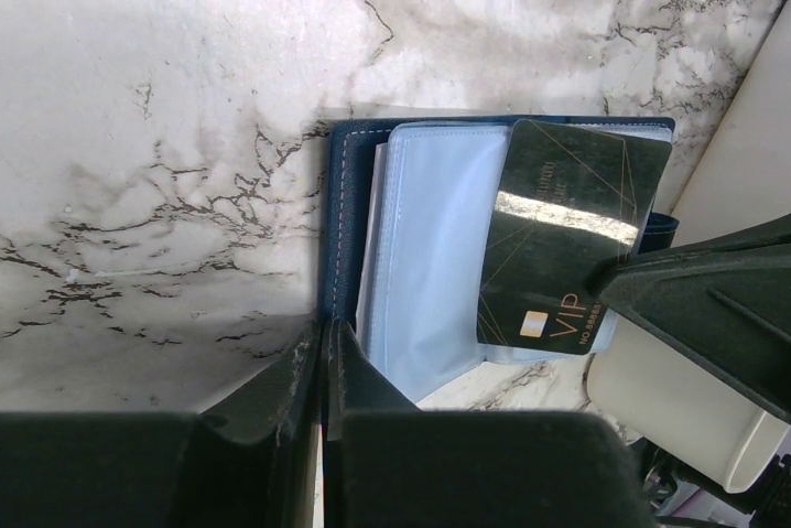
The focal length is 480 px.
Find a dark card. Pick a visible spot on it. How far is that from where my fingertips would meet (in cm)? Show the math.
Where the fingertips would meet: at (327, 330), depth ≈ 14.9 cm
Dark card: at (581, 173), depth ≈ 16.2 cm
Forward = object depth - fingertip depth = 16.2 - 14.9 = 1.3 cm
Right of the fingertips ≈ 8.6 cm
Down from the fingertips ≈ -5.2 cm
Distance = √(forward² + right² + down²) = √(1.3² + 8.6² + (-5.2)²) = 10.1 cm
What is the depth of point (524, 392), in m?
0.249
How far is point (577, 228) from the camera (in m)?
0.169
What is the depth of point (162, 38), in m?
0.101
